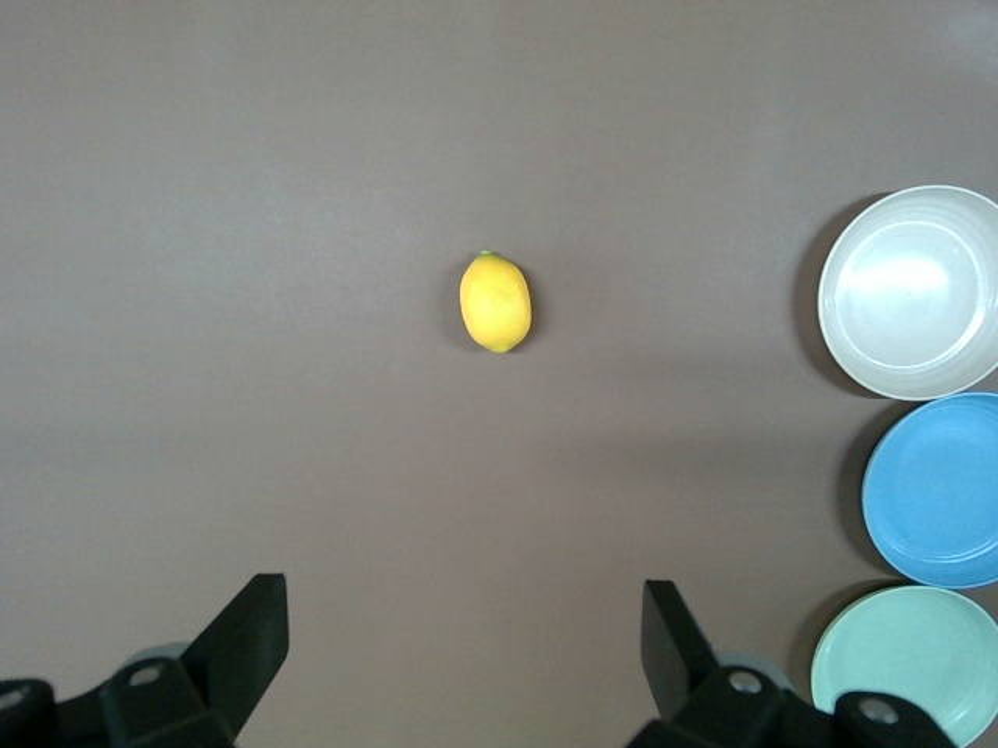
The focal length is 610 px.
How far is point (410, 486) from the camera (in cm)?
60.4
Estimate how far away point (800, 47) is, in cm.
54.7
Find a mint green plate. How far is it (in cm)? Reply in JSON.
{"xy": [920, 645], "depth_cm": 61.0}
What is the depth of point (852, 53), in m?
0.548
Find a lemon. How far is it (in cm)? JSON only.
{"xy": [493, 284], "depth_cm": 52.5}
